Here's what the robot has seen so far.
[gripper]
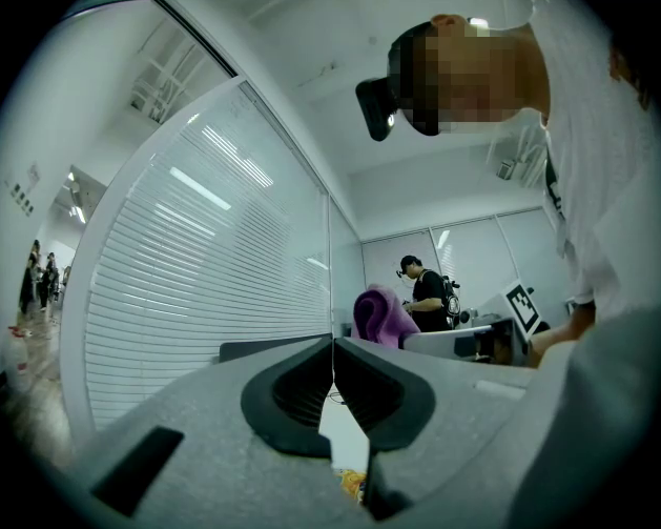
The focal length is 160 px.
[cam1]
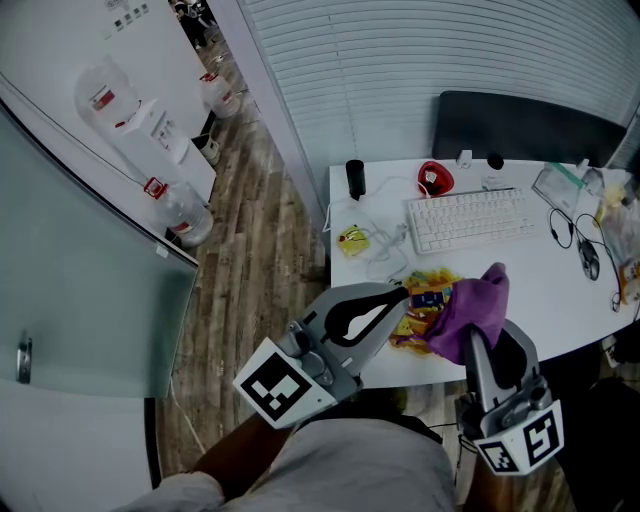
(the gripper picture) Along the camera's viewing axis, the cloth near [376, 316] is 13.4 centimeters out.
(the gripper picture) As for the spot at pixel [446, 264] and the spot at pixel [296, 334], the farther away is the spot at pixel [446, 264].
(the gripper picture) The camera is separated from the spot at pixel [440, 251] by 207.6 centimeters.
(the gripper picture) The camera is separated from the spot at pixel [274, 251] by 79.4 centimeters.
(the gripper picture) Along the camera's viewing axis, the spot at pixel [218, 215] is 51.9 centimeters out.
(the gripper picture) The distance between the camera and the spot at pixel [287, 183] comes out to 99.8 centimeters.
